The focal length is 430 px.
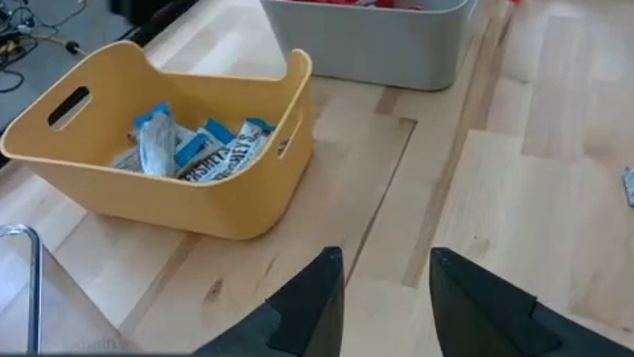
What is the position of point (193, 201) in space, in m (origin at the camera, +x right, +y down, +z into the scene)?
(-0.075, 0.014, 0.269)

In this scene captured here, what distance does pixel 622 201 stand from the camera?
27.9 centimetres

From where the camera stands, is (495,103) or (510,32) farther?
(510,32)

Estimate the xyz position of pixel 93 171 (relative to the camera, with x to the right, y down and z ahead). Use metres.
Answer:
(-0.138, -0.004, 0.274)

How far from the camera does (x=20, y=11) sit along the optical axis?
281.7cm

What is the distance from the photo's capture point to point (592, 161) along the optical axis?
0.306 meters

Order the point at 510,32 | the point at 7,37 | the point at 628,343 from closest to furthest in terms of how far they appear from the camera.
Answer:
1. the point at 628,343
2. the point at 510,32
3. the point at 7,37

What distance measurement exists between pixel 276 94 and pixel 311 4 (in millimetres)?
86

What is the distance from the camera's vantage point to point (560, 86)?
1.209 feet

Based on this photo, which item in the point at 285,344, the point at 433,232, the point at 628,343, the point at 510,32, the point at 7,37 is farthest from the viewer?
the point at 7,37

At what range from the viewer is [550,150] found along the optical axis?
1.055ft

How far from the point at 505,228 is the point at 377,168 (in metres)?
0.107

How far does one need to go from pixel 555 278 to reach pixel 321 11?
27.7cm

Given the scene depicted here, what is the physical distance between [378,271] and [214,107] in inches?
8.41

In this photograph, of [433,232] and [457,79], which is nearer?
[433,232]

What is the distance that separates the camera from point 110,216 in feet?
1.168

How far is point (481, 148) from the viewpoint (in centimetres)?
33.4

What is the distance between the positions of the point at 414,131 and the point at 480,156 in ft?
0.197

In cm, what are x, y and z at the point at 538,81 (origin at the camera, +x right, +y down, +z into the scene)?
(20.3, -8.9, 37.9)

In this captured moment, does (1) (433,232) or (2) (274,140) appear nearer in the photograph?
(2) (274,140)

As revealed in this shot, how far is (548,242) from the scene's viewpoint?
0.882 ft

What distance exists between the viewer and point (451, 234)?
28.6 cm

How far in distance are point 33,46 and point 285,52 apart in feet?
8.780
